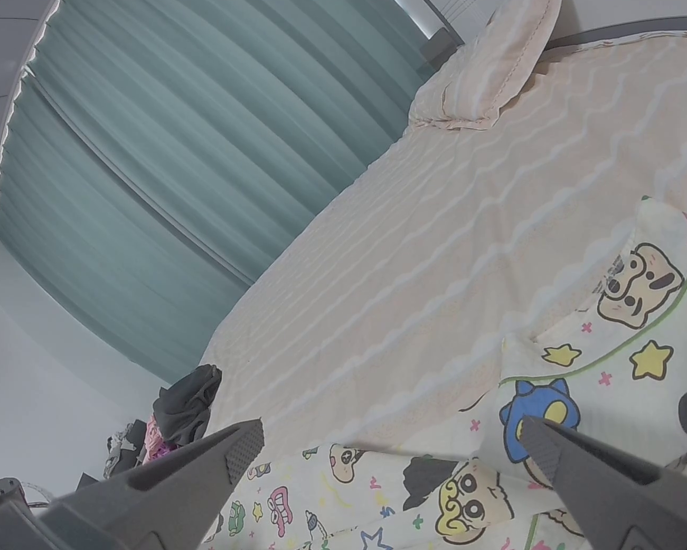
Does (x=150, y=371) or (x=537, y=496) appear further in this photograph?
(x=150, y=371)

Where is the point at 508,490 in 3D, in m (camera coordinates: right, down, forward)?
(0.068, 0.093, 0.083)

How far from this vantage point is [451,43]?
0.919 metres

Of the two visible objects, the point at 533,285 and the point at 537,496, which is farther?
the point at 533,285

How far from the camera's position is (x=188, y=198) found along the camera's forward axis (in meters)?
1.529

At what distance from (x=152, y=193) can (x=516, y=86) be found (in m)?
1.863

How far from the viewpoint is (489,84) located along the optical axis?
0.443 metres

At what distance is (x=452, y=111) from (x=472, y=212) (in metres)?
0.413

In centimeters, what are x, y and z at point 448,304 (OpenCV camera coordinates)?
(9.7, 2.7, 24.1)

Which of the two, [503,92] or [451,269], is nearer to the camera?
[451,269]

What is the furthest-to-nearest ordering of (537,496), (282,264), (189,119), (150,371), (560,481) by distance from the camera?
(150,371) → (189,119) → (282,264) → (537,496) → (560,481)

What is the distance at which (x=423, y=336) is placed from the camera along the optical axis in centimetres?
24.0

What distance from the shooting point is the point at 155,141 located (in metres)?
1.356

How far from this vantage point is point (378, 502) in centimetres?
14.7

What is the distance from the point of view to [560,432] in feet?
0.191

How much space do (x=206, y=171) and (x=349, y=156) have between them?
0.815 m

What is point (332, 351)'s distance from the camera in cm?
35.6

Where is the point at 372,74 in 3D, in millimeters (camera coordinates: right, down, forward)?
(116, -1042, 1237)

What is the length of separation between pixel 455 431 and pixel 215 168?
66.18 inches

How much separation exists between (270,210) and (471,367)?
1556 mm

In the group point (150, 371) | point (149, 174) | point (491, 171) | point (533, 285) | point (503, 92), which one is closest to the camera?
point (533, 285)

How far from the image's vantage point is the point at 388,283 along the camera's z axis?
353mm

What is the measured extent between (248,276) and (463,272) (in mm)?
1697
